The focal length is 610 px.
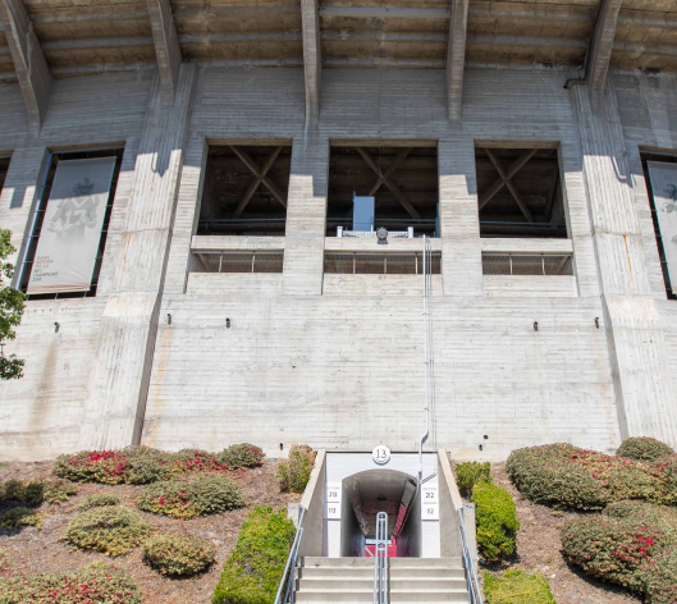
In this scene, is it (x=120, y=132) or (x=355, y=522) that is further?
(x=120, y=132)

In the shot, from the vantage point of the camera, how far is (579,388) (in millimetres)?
18779

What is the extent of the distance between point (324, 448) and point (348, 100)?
511 inches

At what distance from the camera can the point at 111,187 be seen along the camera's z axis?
23627 millimetres

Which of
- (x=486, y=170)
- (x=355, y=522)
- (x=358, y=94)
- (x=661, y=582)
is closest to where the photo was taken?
(x=661, y=582)

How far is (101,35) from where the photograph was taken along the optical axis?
24196 mm

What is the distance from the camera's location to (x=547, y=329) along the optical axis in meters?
19.6

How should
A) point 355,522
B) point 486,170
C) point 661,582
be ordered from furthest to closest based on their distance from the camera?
point 486,170, point 355,522, point 661,582

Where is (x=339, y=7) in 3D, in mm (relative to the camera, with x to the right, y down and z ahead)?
(104, -10679, 22402)

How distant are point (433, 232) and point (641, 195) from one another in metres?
9.38

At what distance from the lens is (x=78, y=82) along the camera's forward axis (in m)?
24.9

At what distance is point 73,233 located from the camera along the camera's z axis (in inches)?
890

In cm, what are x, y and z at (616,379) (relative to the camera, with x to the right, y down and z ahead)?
(877, 244, 1863)

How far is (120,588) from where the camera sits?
10069mm

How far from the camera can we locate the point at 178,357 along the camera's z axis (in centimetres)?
2009

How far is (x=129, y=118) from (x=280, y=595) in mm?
19767

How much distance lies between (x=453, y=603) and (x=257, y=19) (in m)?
21.0

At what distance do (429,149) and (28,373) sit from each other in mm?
17652

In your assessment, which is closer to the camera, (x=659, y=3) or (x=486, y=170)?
(x=659, y=3)

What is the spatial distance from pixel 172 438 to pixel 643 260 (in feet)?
54.0

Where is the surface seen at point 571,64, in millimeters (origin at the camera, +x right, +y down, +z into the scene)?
(9123, -9267, 23347)

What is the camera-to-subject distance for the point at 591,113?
73.4 ft

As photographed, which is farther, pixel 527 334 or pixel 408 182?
pixel 408 182
